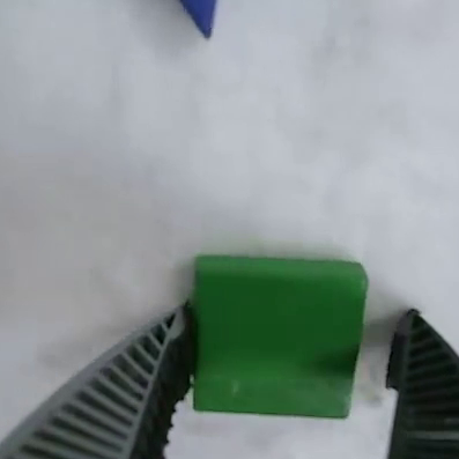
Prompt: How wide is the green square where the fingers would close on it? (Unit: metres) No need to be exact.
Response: approx. 0.03m

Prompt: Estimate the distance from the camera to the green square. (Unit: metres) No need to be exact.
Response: approx. 0.10m

